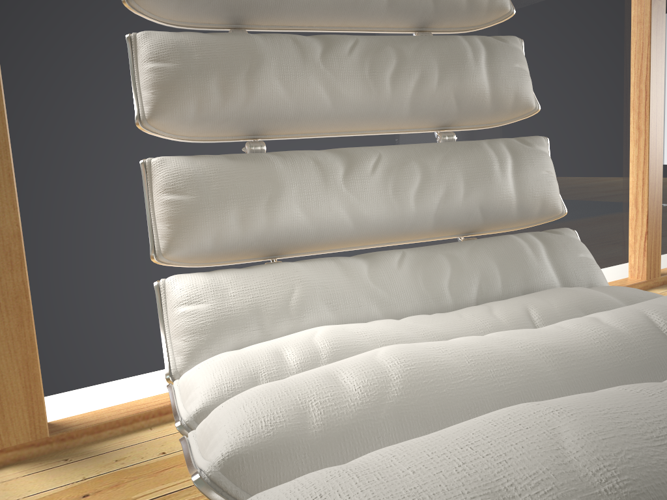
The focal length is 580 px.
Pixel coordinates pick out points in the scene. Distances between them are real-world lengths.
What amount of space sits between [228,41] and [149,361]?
711 mm

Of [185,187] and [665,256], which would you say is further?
[665,256]

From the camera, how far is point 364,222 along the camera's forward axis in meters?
0.70

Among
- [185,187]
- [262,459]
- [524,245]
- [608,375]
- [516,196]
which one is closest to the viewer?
[262,459]

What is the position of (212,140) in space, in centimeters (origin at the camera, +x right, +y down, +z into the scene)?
(-15, -12, 73)

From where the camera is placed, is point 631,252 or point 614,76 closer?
point 614,76

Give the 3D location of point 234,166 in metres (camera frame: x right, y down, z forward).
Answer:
(-0.11, -0.08, 0.66)

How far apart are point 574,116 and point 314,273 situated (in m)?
1.36

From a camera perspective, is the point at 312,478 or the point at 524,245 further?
the point at 524,245

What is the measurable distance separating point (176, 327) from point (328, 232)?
21 cm

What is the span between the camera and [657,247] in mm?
1938

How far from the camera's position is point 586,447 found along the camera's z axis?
218mm

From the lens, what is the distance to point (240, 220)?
644 mm

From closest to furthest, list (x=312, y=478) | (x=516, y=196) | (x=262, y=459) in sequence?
(x=312, y=478)
(x=262, y=459)
(x=516, y=196)

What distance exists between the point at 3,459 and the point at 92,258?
15.0 inches

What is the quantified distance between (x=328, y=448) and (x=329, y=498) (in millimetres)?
110

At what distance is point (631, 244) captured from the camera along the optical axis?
6.23ft

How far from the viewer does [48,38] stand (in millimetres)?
1011

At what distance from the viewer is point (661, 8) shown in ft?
6.01

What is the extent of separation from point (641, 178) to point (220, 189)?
1.69 meters

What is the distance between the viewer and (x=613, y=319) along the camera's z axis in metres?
0.45

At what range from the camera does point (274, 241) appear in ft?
2.20

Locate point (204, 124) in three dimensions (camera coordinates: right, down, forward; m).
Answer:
(-0.15, -0.13, 0.69)
